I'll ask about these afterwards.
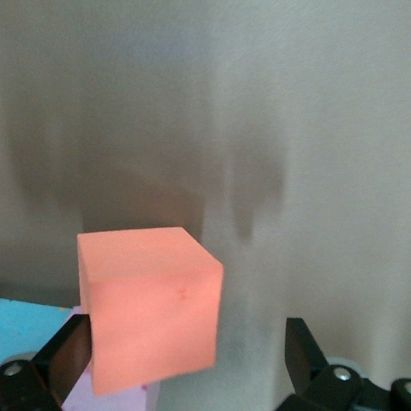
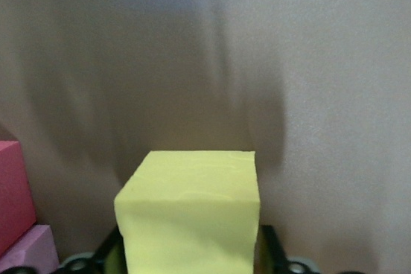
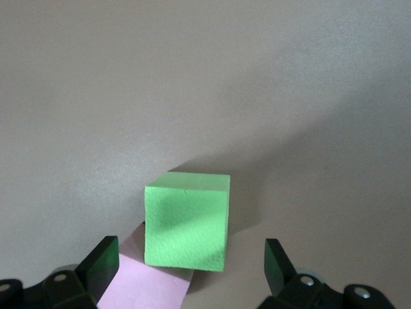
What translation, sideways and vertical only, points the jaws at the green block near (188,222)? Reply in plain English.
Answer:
0.3 centimeters to the left and 1.4 centimeters up should do it.
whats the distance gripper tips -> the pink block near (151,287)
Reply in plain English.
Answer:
That's about 5.3 centimeters.
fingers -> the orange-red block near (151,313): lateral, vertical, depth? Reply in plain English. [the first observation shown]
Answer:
Looks like 1.6 centimeters to the left, 1.6 centimeters up and 1.1 centimeters back.
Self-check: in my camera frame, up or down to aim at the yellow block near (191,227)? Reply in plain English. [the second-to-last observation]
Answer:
Shift up, then it points at the yellow block near (191,227).
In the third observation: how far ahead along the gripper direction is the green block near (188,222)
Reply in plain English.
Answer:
Around 1.6 centimeters to go.
